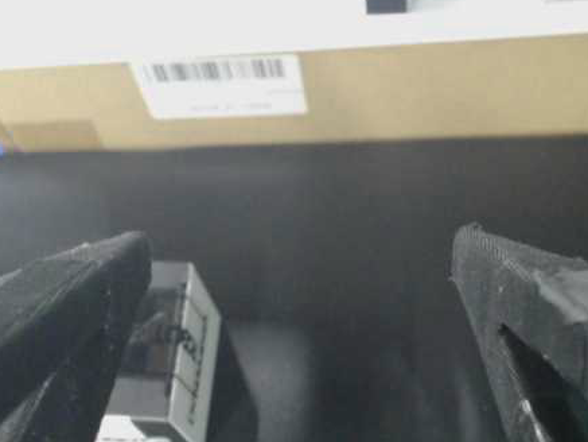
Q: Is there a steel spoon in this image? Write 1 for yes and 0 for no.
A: 0
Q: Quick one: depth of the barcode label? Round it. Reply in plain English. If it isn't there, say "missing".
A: It's roughly 0.36 metres from the lens.
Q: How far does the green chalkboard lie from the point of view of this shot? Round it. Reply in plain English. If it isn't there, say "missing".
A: missing
